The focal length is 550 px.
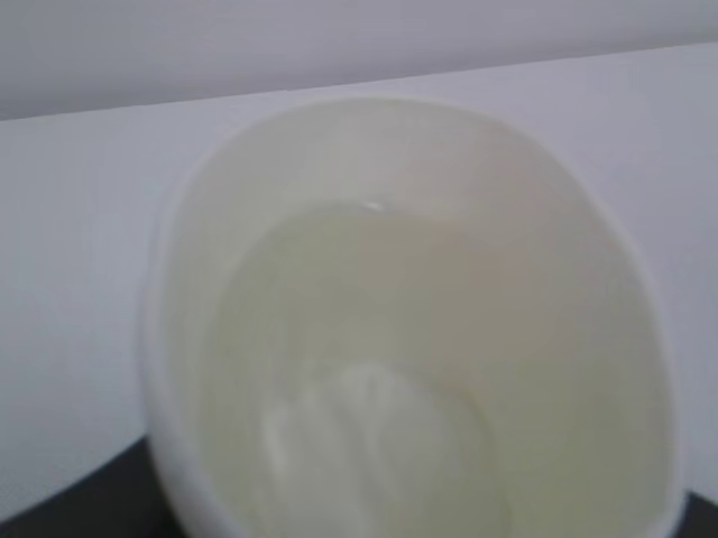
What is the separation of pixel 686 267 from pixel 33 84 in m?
0.330

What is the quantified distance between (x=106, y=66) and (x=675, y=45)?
1.385 feet

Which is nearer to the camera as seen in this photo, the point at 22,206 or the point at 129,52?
the point at 22,206

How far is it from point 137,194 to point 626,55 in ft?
1.158

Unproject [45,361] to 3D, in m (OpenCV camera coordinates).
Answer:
(-0.095, 0.033, 0.168)

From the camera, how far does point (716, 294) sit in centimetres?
20.1

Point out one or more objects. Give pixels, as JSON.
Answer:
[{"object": "paper cup", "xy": [404, 324]}]

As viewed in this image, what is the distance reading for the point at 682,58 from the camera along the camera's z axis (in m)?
0.403

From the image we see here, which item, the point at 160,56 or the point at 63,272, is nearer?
the point at 63,272

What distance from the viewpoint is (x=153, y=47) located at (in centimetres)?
31.1

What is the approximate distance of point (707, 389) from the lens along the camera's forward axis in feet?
0.548

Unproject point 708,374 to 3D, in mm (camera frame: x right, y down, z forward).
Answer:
(107, 38, 171)

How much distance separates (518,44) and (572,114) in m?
0.099

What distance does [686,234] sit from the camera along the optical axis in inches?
9.06

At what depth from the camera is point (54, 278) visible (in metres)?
0.198

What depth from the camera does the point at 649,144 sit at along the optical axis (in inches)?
11.60

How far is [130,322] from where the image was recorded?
18.2 centimetres

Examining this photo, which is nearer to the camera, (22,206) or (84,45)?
(22,206)
